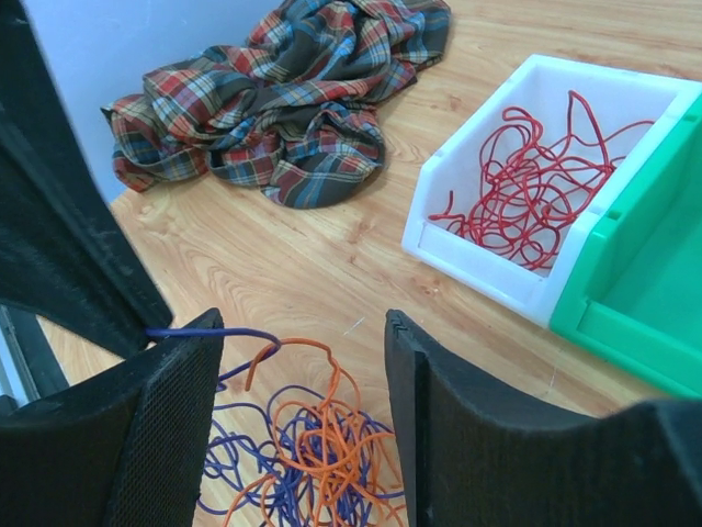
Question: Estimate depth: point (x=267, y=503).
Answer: Roughly 0.311m

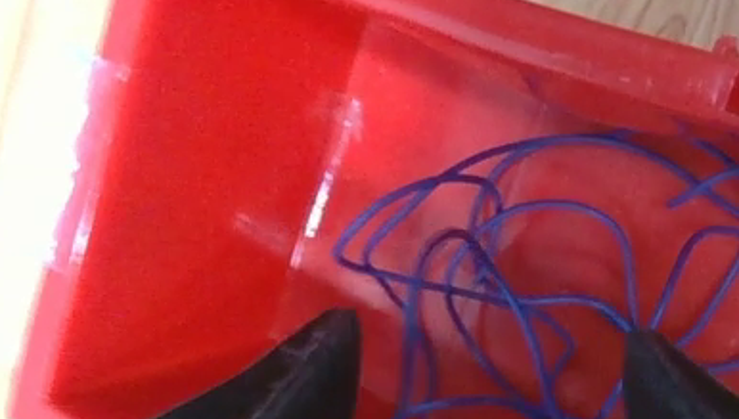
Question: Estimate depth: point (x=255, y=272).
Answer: Roughly 0.230m

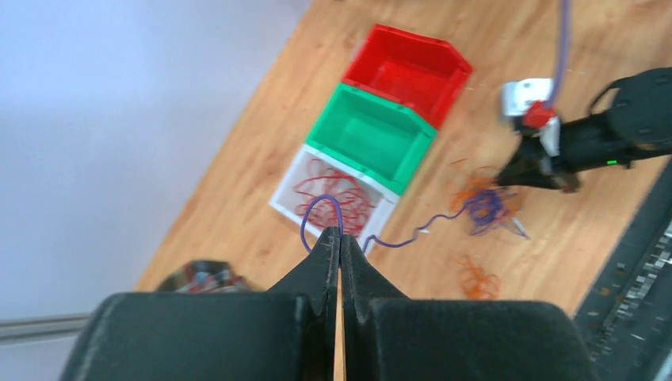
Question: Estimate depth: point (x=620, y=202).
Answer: Roughly 0.462m

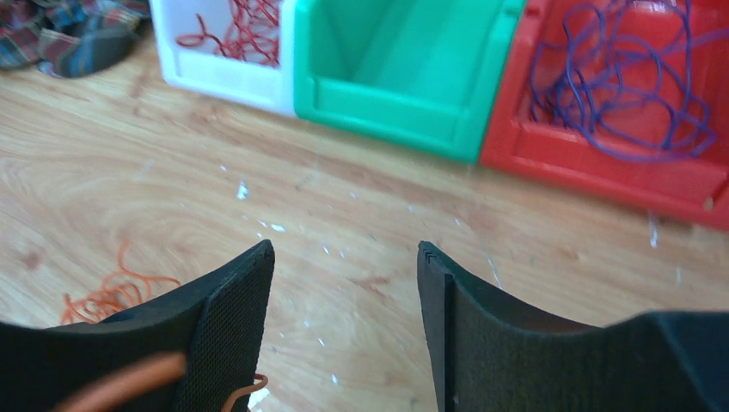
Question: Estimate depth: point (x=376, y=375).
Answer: Roughly 0.199m

